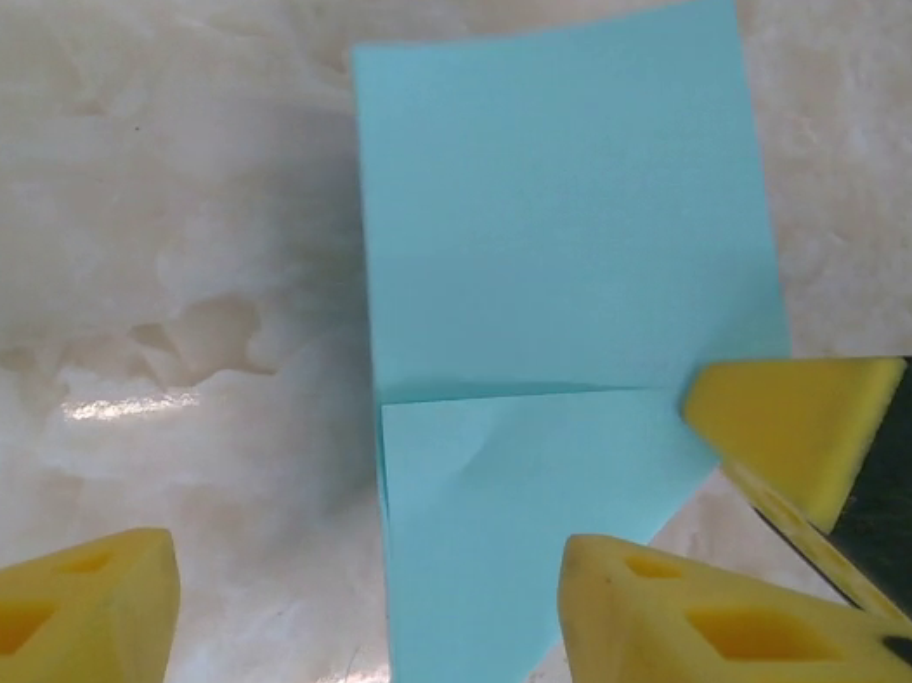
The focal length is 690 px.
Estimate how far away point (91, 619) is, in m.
0.067
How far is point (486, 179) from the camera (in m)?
0.163
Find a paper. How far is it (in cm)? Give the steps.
Location: (571, 241)
Edge pixels: (375, 373), (787, 347)
Size in the image = √((787 − 375)² + (373 − 347)²) = 413 px
Physical size ≈ 9.3 cm
Distance = focal length × physical size ÷ size in the image = 690 × 9.3 ÷ 413 = 15.5 cm
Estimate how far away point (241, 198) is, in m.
0.221
